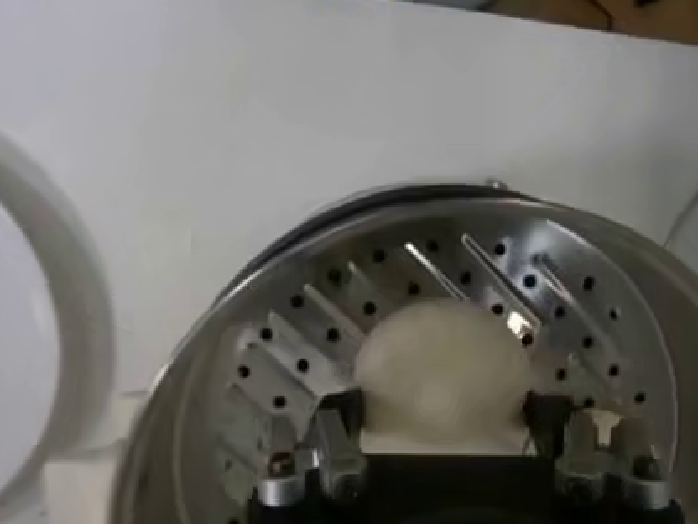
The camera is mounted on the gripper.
> Is the tray at (297,348) less than 40 centimeters out from the lens?
(a) Yes
(b) No
a
> Is the surface at (301,56) less than 90 centimeters out from the lens?
(a) No
(b) Yes
b
> Is the surface at (133,153) less than 89 centimeters out from the lens?
(a) No
(b) Yes
b
